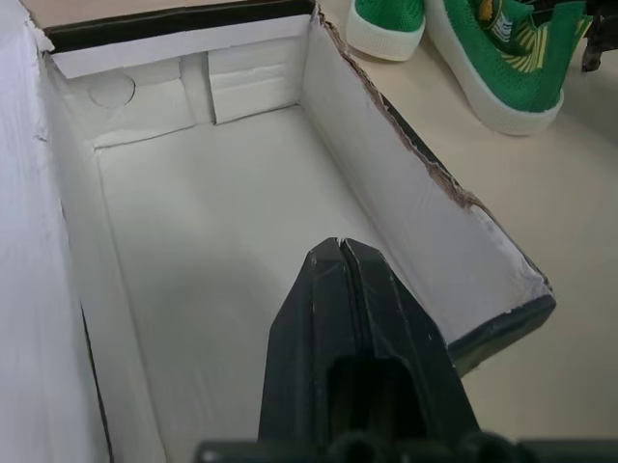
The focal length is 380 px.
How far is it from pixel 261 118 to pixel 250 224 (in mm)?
72

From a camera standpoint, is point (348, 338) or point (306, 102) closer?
point (348, 338)

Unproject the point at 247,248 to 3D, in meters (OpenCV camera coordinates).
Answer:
(-0.027, 0.007, 0.162)

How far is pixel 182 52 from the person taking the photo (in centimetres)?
16.7

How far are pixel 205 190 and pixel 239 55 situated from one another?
67 millimetres

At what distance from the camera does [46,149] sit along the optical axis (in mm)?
113

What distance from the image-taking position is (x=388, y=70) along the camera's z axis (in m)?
0.249

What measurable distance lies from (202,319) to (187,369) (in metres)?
0.019

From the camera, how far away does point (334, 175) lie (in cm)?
19.1

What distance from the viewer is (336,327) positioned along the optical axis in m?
0.063

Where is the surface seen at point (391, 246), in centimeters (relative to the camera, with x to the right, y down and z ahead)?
(3.6, 0.6, 16.9)

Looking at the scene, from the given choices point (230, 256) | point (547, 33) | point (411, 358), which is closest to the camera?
point (411, 358)

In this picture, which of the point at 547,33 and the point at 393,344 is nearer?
the point at 393,344

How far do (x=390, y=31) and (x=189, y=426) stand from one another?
0.251m

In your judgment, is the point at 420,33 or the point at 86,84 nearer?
the point at 86,84

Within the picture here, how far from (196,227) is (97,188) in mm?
50

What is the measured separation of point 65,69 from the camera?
0.149 m

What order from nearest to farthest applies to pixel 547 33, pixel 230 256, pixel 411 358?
pixel 411 358
pixel 230 256
pixel 547 33

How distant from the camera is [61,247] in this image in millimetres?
94

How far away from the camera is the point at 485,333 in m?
0.092

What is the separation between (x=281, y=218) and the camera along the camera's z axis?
173 millimetres

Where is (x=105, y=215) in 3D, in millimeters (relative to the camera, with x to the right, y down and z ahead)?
(-89, -8, 163)

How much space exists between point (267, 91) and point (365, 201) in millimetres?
80
